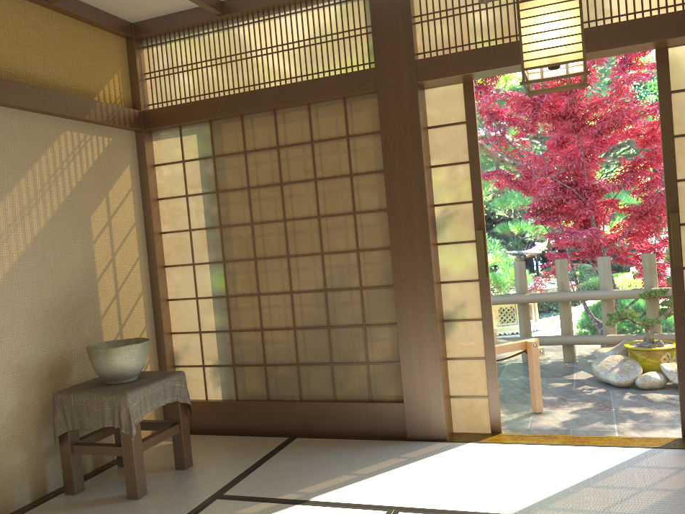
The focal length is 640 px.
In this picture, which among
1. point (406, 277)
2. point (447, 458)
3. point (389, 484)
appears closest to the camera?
point (389, 484)

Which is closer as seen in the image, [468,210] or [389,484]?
[389,484]

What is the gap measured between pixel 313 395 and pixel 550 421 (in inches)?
66.5

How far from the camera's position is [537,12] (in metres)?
2.28

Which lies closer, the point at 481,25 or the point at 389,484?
the point at 389,484

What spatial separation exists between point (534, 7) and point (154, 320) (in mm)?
3470

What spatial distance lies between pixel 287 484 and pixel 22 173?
7.64 feet

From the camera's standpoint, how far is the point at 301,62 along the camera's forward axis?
4272mm

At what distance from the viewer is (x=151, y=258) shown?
4.68 meters

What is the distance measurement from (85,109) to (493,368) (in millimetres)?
3095

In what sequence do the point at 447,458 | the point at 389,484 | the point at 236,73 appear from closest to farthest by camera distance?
the point at 389,484 < the point at 447,458 < the point at 236,73

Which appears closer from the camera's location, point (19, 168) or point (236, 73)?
point (19, 168)

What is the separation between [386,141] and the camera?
4.00m

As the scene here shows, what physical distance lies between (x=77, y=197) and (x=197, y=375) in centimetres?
153

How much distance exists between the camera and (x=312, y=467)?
3709mm

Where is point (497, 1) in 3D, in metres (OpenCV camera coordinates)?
(0.92, -1.52, 3.80)

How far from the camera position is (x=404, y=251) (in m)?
4.00

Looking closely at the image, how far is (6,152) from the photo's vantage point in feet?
11.9

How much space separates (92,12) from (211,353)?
96.6 inches

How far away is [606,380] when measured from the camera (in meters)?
5.30

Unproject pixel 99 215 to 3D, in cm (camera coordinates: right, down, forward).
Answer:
(-162, -28, 427)

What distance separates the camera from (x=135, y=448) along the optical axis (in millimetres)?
3466

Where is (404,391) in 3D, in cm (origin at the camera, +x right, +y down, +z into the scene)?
(40, 85, 405)
